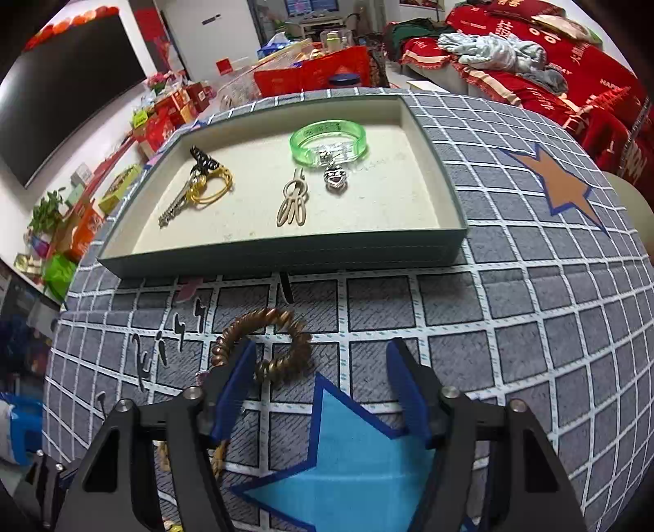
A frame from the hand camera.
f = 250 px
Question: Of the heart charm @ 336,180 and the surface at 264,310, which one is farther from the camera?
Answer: The farther one is the heart charm @ 336,180.

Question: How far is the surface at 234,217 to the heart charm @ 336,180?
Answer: Best guess: 8.8 centimetres.

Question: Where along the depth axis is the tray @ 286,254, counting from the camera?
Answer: It's 14.2 centimetres away.

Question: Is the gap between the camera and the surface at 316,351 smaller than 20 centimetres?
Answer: yes

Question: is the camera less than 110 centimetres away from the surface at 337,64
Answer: yes

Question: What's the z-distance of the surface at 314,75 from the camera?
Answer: Close to 51.6 centimetres.

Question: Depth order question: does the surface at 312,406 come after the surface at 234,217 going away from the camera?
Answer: no

